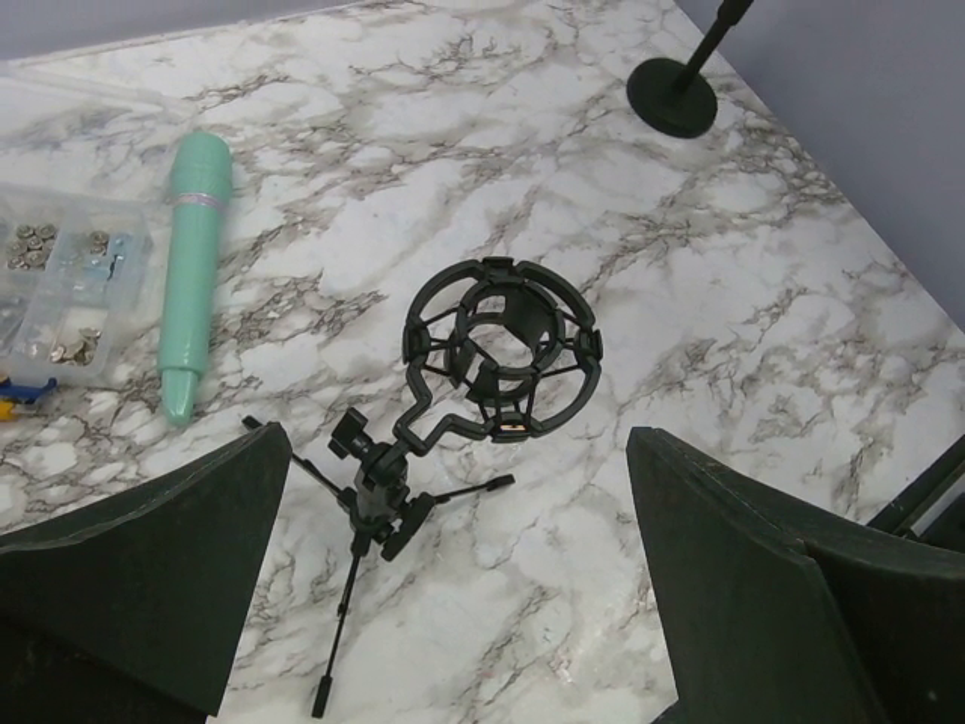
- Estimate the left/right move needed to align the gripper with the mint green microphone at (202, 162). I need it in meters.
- Best guess: 0.214 meters to the left.
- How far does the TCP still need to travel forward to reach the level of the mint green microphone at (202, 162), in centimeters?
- I'd say 33.3 centimeters.
